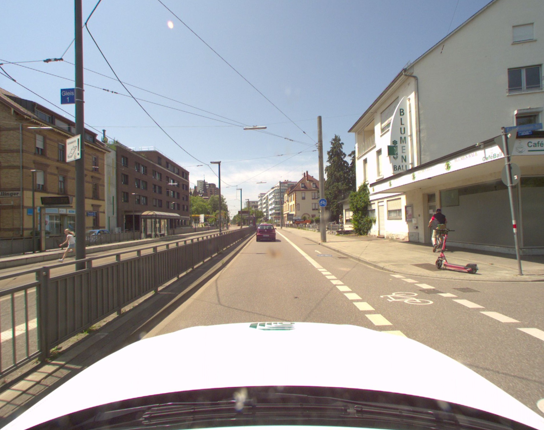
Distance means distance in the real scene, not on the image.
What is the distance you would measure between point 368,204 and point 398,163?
287 inches

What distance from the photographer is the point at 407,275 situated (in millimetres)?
7736

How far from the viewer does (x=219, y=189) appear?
575 inches

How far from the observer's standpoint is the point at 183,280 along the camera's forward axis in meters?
6.85

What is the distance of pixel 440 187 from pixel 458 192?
2.38 metres

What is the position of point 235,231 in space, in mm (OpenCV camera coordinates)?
(-2633, 1223, 20037)

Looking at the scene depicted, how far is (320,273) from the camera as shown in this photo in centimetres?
825

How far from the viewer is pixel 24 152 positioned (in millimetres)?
26580

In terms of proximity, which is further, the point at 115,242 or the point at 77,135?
the point at 115,242

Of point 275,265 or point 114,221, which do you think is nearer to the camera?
point 275,265

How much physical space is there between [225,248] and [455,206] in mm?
11541

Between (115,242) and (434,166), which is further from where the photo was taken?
(115,242)

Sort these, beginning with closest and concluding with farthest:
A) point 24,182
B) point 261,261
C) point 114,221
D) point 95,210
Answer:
point 261,261, point 24,182, point 95,210, point 114,221

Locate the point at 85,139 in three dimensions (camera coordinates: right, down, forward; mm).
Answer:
(-2443, -965, 3604)

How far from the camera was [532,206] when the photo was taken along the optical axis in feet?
31.8

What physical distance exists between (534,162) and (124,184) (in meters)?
49.4

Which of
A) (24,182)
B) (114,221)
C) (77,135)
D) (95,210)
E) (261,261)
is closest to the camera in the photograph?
(77,135)

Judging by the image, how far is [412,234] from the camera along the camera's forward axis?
16.7 m

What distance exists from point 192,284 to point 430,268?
693 centimetres

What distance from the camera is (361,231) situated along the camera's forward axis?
81.7 ft

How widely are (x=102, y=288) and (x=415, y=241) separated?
1654 centimetres

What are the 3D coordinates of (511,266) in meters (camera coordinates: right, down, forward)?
(6.88, 1.46, 8.10)

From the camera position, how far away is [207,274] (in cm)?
782
